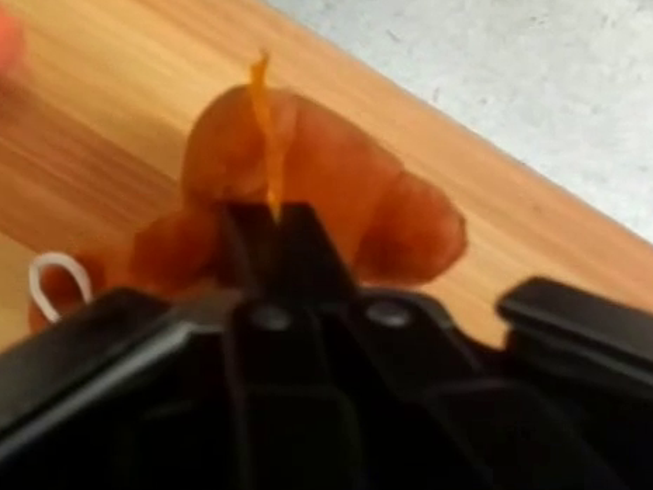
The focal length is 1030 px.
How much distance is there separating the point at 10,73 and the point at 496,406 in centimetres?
16.7

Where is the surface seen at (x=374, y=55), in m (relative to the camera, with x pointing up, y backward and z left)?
(0.158, -0.874, -0.038)

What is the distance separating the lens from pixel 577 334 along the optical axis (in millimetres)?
126

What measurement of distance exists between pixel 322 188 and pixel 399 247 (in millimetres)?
16

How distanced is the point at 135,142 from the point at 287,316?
135 millimetres

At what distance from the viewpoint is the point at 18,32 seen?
22.1 centimetres

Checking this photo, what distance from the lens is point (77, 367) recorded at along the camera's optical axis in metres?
0.108

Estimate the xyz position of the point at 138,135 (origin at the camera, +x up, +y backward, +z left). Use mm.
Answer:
(26, -245, 45)

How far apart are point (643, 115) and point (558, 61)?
0.301 feet

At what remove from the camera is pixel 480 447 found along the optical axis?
97mm

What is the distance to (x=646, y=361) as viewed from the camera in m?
0.121

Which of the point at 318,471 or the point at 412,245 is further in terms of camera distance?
the point at 412,245

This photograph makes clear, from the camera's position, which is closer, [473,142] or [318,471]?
[318,471]

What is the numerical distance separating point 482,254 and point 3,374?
189 mm

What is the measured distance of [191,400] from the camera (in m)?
0.117

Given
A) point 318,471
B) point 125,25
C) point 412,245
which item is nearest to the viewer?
point 318,471

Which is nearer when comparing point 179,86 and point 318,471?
point 318,471

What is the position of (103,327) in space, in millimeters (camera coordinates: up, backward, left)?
(-10, -118, 26)

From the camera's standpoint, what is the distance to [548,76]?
92.9cm

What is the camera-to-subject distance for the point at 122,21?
9.51 inches

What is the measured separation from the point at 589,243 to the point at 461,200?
0.037 metres

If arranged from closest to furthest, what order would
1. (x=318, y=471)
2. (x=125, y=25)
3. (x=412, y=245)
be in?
(x=318, y=471), (x=412, y=245), (x=125, y=25)

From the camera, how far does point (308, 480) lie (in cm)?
8.8
